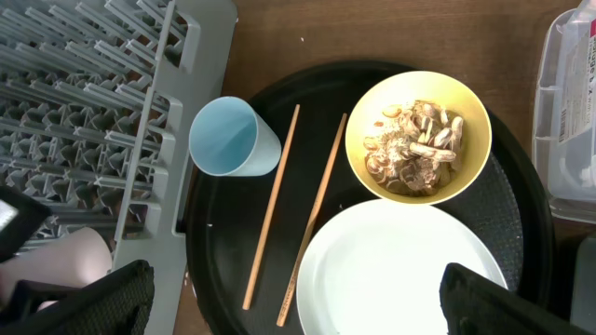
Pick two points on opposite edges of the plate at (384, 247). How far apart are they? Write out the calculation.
Actual size ≈ 17.5 cm
Opposite edges: (299, 267), (497, 265)
Apparent size = √((497 − 299)² + (267 − 265)²) = 198 px
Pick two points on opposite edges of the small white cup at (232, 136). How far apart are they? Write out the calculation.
Actual size ≈ 8.7 cm
Opposite edges: (189, 136), (276, 136)
Apparent size = 276 − 189 = 87 px
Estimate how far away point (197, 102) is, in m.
0.36
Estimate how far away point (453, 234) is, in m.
0.27
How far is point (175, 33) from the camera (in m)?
0.33
